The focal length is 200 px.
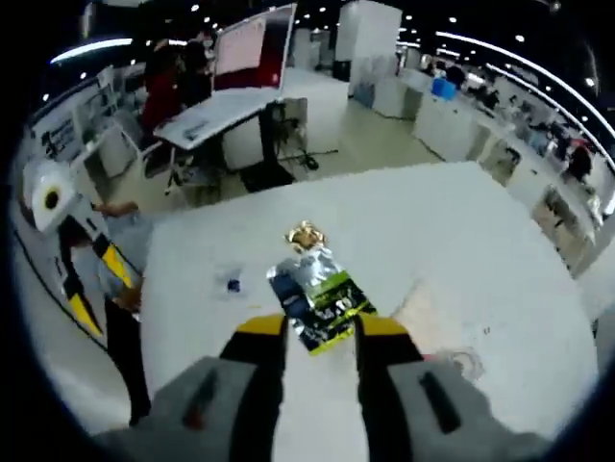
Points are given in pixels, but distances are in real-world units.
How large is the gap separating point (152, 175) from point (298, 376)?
1.613 meters

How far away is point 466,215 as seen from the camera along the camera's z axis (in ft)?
1.409

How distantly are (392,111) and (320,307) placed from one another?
12.778 ft

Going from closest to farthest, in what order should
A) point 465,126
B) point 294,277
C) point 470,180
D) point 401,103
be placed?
1. point 294,277
2. point 470,180
3. point 465,126
4. point 401,103

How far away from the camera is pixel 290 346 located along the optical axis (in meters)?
0.243

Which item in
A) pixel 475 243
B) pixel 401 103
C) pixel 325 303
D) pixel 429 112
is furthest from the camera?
pixel 401 103

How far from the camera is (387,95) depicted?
2.984m

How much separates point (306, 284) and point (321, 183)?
0.885 ft

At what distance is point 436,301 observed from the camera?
11.17 inches

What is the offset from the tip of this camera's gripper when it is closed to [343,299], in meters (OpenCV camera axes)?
(0.025, 0.058, 0.165)

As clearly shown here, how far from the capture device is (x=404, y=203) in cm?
44.7

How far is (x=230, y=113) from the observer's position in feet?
1.174

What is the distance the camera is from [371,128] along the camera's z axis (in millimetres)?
2778

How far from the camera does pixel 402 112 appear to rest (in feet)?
10.371

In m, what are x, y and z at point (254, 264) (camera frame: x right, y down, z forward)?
(-0.115, 0.067, 0.335)

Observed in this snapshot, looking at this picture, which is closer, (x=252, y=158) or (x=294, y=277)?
(x=294, y=277)

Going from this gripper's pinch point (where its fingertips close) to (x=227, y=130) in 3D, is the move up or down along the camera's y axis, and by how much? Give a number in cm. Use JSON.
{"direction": "up", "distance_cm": 24.2}

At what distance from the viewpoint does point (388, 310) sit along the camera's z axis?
0.280 metres

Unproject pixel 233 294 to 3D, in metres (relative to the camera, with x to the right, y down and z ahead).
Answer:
(-0.141, 0.111, 0.295)

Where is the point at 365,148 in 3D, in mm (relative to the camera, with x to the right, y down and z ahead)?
(552, -935, 2282)

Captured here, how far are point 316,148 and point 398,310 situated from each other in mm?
2031

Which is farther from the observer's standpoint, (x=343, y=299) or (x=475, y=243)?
(x=475, y=243)

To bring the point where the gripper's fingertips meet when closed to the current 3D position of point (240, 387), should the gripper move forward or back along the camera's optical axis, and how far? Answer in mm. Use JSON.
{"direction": "back", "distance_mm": 81}

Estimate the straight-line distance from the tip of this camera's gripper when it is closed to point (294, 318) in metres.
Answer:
0.173

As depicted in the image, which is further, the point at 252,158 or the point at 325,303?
the point at 252,158

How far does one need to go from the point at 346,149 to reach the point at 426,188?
1904 millimetres

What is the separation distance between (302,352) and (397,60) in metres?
4.364
